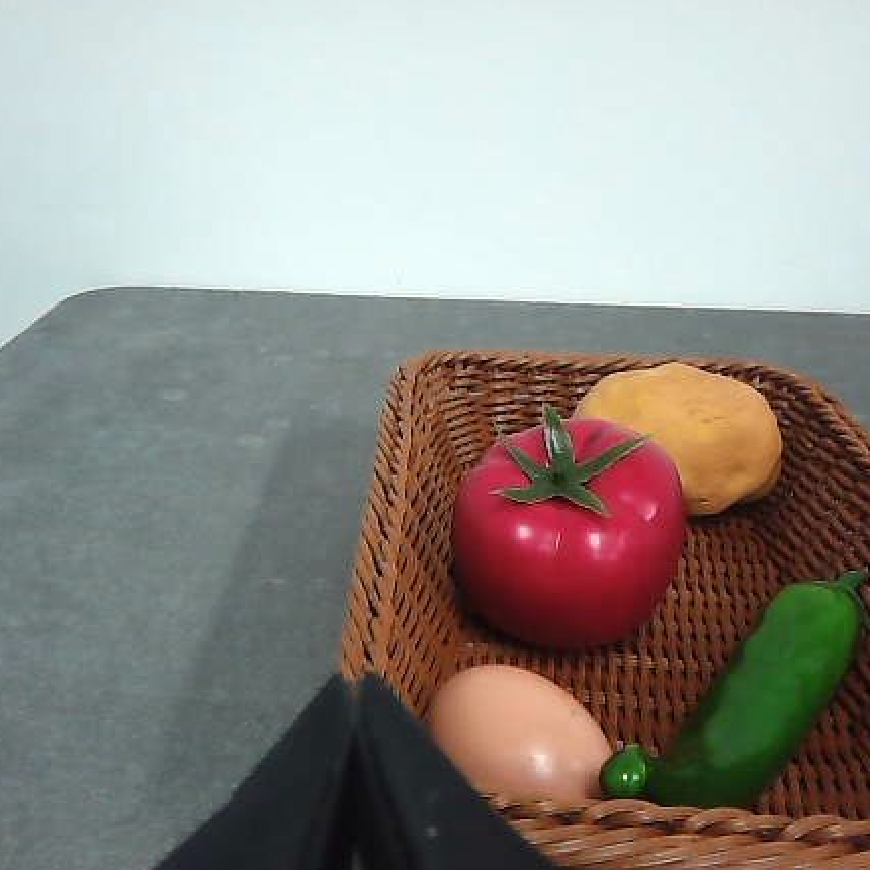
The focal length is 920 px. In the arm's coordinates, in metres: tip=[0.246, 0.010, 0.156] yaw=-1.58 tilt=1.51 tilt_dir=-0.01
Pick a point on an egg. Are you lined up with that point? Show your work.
Egg: at (516, 733)
Going straight down, the gripper lands: below the picture
Offset right in the picture ≈ 0.041 m
Offset up in the picture ≈ 0.095 m
Picture right, in the arm's axes = (cos(yaw), sin(yaw)) = (cos(-1.58), sin(-1.58)) = (-0.009, -1.000)
Picture up, in the arm's axes = (-sin(yaw), cos(yaw)) = (1.000, -0.009)
Move = offset right × picture right + offset up × picture up = 0.041 × (-0.009, -1.000) + 0.095 × (1.000, -0.009) = (0.095, -0.042) m
New position = tip + move = (0.246, 0.010) + (0.095, -0.042) = (0.341, -0.032) m
Length of the move = √(0.095² + (-0.042)²) = 0.104 m
Lined up (within 0.02 m)? 0.104 ≥ 0.02, so no
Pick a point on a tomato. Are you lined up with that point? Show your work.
Tomato: at (571, 537)
Going straight down, the gripper lands: below the picture
Offset right in the picture ≈ 0.068 m
Offset up in the picture ≈ 0.166 m
Picture right, in the arm's axes = (cos(yaw), sin(yaw)) = (cos(-1.58), sin(-1.58)) = (-0.009, -1.000)
Picture up, in the arm's axes = (-sin(yaw), cos(yaw)) = (1.000, -0.009)
Move = offset right × picture right + offset up × picture up = 0.068 × (-0.009, -1.000) + 0.166 × (1.000, -0.009) = (0.165, -0.069) m
New position = tip + move = (0.246, 0.010) + (0.165, -0.069) = (0.411, -0.059) m
Length of the move = √(0.165² + (-0.069)²) = 0.179 m
Lined up (within 0.02 m)? 0.179 ≥ 0.02, so no
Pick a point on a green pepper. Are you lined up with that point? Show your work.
Green pepper: at (757, 688)
Going straight down, the gripper lands: below the picture
Offset right in the picture ≈ 0.117 m
Offset up in the picture ≈ 0.123 m
Picture right, in the arm's axes = (cos(yaw), sin(yaw)) = (cos(-1.58), sin(-1.58)) = (-0.009, -1.000)
Picture up, in the arm's axes = (-sin(yaw), cos(yaw)) = (1.000, -0.009)
Move = offset right × picture right + offset up × picture up = 0.117 × (-0.009, -1.000) + 0.123 × (1.000, -0.009) = (0.122, -0.118) m
New position = tip + move = (0.246, 0.010) + (0.122, -0.118) = (0.368, -0.108) m
Length of the move = √(0.122² + (-0.118)²) = 0.170 m
Lined up (within 0.02 m)? 0.170 ≥ 0.02, so no
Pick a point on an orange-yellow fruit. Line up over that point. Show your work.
Orange-yellow fruit: at (690, 433)
Going straight down, the gripper lands: below the picture
Offset right in the picture ≈ 0.135 m
Offset up in the picture ≈ 0.252 m
Picture right, in the arm's axes = (cos(yaw), sin(yaw)) = (cos(-1.58), sin(-1.58)) = (-0.009, -1.000)
Picture up, in the arm's axes = (-sin(yaw), cos(yaw)) = (1.000, -0.009)
Move = offset right × picture right + offset up × picture up = 0.135 × (-0.009, -1.000) + 0.252 × (1.000, -0.009) = (0.251, -0.137) m
New position = tip + move = (0.246, 0.010) + (0.251, -0.137) = (0.497, -0.127) m
Length of the move = √(0.251² + (-0.137)²) = 0.286 m
Lined up to begin with (within 0.02 m)? 0.286 ≥ 0.02, so no
